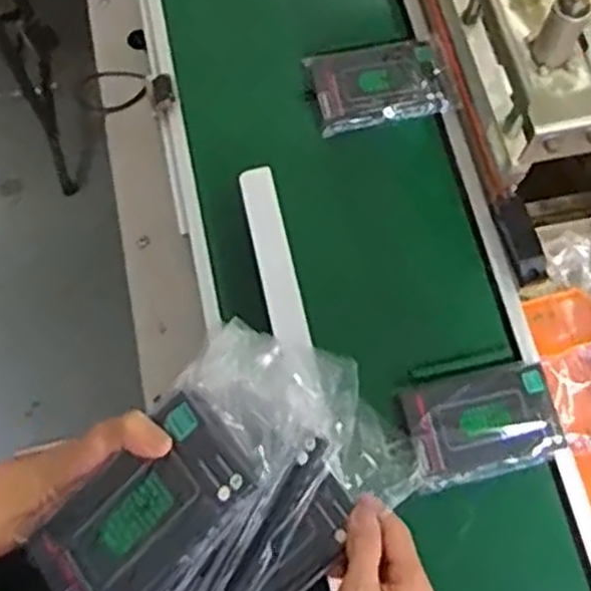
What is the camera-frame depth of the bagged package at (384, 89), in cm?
86.1
